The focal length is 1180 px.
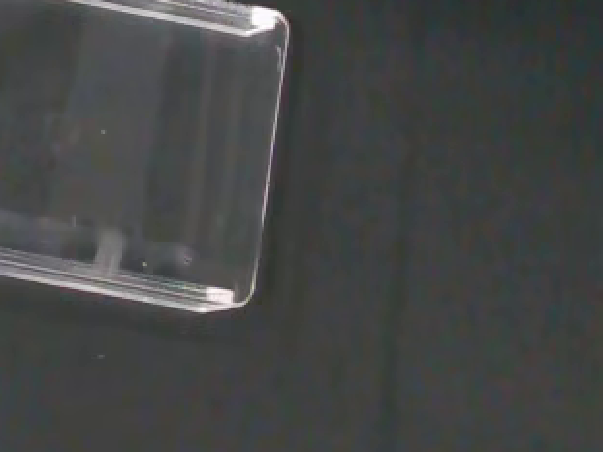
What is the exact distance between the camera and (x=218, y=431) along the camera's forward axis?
0.312 meters

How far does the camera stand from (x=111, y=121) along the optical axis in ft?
1.114

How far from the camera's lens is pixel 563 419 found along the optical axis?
0.335 metres

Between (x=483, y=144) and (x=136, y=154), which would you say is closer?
(x=136, y=154)

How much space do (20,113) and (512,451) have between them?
6.52 inches

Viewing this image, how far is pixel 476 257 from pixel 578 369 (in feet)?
0.137

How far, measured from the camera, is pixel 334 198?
346 mm

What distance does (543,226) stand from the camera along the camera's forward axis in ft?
1.171

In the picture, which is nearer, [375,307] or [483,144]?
[375,307]

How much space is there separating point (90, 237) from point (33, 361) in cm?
3.8

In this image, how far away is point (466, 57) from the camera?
375mm

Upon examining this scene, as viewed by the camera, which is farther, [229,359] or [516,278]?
[516,278]

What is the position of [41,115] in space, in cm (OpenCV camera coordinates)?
(-7.5, -3.2, 33.5)

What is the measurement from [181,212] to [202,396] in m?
0.053

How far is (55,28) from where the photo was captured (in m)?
0.347

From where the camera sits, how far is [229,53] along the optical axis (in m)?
0.357

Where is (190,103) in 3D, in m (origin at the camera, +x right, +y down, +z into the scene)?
(-0.032, -0.036, 0.347)

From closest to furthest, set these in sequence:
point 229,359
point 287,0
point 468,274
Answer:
1. point 229,359
2. point 468,274
3. point 287,0

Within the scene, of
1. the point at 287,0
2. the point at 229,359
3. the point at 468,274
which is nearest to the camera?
the point at 229,359

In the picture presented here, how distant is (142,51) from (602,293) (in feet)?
0.496

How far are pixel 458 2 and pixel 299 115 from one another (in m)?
0.069

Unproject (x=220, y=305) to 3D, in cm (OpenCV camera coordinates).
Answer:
(-2.2, 2.2, 32.5)

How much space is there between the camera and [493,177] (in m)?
0.360
